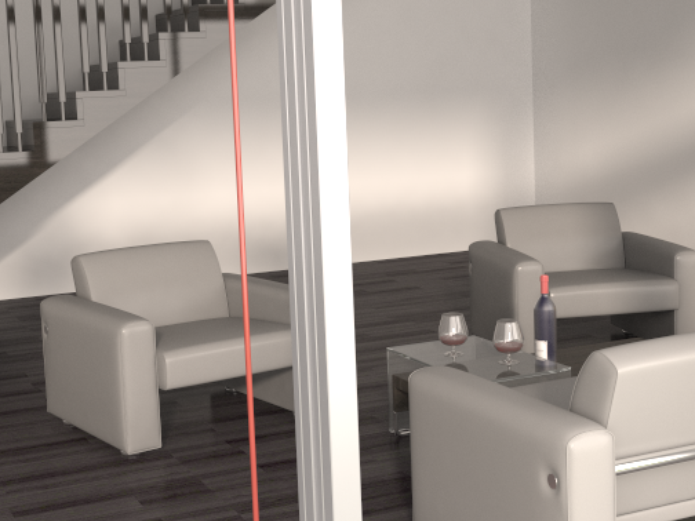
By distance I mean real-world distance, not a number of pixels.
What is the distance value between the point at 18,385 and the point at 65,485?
1.68m

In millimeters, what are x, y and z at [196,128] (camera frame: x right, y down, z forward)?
(-1108, -968, 8950)

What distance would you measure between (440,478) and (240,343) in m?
1.49

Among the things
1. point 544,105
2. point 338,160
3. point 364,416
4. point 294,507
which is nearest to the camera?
point 338,160

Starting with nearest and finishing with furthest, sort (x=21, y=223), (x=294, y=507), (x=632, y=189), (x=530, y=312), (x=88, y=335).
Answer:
(x=294, y=507)
(x=88, y=335)
(x=530, y=312)
(x=21, y=223)
(x=632, y=189)

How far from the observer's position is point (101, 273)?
5.21 m

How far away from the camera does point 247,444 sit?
4822mm

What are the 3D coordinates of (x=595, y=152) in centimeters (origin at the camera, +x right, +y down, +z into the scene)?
(192, -84, 943)

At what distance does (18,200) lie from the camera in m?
8.47

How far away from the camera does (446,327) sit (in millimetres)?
4615

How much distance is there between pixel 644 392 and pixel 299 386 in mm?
1163

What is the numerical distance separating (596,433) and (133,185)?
629 cm

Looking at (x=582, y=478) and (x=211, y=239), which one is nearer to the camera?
(x=582, y=478)

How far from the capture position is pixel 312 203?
2.10m

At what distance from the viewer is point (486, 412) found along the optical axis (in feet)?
10.7

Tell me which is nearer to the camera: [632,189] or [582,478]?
[582,478]

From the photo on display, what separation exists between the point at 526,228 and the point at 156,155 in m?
3.45

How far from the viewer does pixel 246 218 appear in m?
9.19

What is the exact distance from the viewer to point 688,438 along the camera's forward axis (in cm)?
319

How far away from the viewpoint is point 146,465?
4.61 m

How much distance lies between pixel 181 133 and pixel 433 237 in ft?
7.47

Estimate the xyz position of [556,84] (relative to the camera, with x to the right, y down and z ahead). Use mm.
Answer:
(1685, -1419, 9811)

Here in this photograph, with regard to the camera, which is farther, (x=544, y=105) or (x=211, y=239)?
(x=544, y=105)
